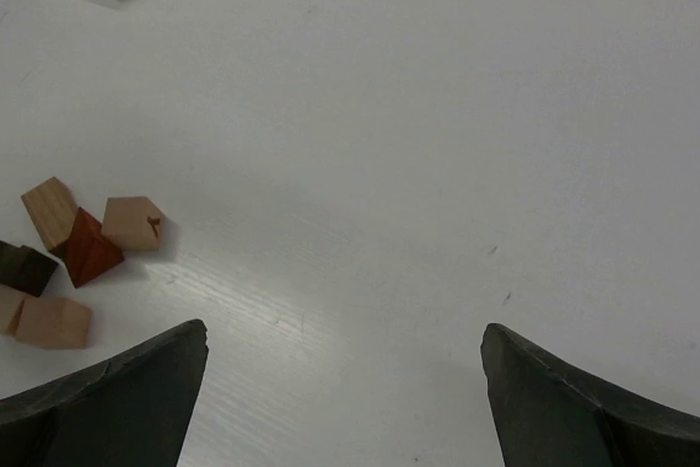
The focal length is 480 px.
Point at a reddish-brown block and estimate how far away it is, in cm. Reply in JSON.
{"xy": [92, 255], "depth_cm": 33.7}
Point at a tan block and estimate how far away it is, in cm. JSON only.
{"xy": [53, 322], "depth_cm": 31.6}
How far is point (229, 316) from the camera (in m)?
0.339
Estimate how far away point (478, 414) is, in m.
0.305
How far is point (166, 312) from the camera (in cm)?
34.3
